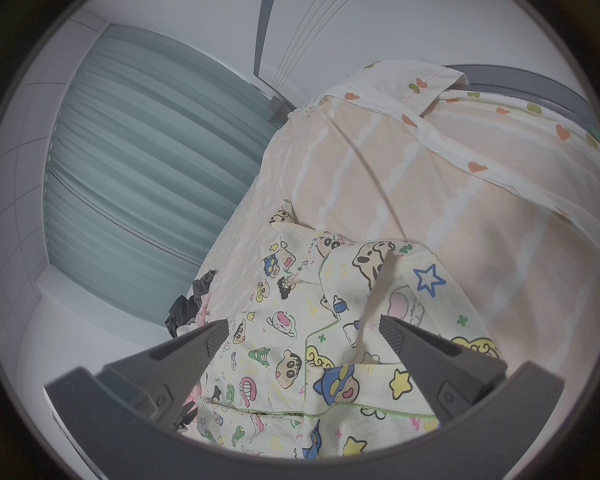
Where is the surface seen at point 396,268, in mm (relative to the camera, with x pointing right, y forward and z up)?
(87, 131, -25)

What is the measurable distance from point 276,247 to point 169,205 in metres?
1.495

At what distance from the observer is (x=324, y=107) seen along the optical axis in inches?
9.11

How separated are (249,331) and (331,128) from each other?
37.2 cm

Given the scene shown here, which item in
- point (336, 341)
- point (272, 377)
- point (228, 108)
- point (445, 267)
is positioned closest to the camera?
point (445, 267)

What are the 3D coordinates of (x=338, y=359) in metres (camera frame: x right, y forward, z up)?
(0.036, 0.127, -0.110)

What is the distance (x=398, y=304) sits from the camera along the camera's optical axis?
12.3 centimetres

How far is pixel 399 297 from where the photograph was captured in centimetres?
12.4

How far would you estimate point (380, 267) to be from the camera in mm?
115

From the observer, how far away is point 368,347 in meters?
0.121

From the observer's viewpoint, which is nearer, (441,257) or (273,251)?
(441,257)

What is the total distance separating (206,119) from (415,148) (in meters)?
1.527

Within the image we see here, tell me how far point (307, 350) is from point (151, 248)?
1.943 meters

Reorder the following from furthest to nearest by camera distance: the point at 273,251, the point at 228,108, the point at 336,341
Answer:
the point at 228,108 → the point at 273,251 → the point at 336,341

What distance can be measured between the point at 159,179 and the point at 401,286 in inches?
67.89

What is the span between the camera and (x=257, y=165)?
1353 millimetres

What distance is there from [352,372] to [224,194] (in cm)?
154.5

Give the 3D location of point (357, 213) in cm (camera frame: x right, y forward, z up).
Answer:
(6.6, 17.9, 3.1)

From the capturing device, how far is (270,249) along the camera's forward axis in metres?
0.336

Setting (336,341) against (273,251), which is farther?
(273,251)

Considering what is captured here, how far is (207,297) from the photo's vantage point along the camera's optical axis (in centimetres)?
65.8

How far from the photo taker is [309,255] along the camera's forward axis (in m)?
0.212

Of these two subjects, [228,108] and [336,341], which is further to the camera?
[228,108]
